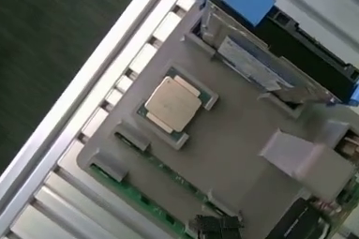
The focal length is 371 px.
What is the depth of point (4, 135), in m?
1.19
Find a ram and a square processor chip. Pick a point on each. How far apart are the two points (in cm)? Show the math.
Ram: pixel (146, 201), depth ≈ 34.8 cm
Square processor chip: pixel (174, 104), depth ≈ 34.9 cm
Offset in the image plane ≈ 9.6 cm
Depth offset = 34.9 - 34.8 = 0.1 cm
Total distance = sqrt(offset in the image plane^2 + depth offset^2) = sqrt(9.6^2 + 0.1^2) = 9.6 cm
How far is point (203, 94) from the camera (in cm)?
35.3
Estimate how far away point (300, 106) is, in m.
0.33
